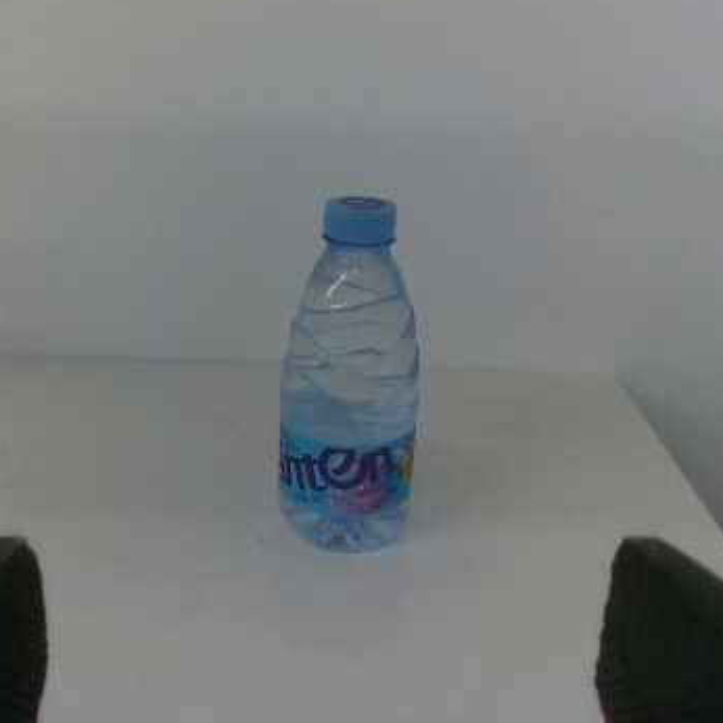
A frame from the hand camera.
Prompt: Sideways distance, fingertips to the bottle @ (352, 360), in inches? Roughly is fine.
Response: right by 1 in

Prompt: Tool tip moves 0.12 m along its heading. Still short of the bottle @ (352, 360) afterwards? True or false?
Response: true

